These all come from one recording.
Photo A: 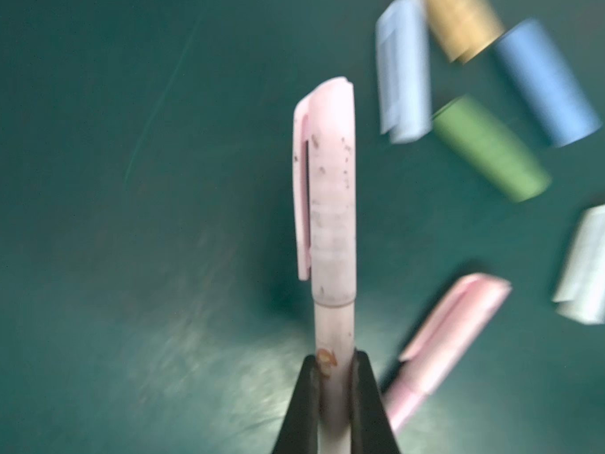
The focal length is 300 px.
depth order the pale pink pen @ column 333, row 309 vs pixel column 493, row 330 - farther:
pixel column 493, row 330
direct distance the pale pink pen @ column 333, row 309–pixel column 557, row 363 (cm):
14.2
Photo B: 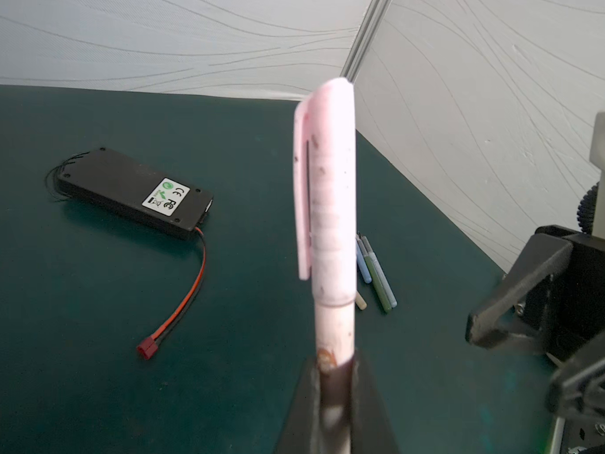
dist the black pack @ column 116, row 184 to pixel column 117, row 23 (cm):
26.2
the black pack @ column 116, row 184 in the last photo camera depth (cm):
34.3
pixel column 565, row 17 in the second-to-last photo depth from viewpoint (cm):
13.3
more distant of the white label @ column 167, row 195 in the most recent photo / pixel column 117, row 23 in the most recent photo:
pixel column 117, row 23 in the most recent photo
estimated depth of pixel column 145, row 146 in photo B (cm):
43.5
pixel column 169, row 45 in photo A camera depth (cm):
12.7
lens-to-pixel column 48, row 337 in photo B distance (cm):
26.1
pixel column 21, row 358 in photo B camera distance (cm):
24.8
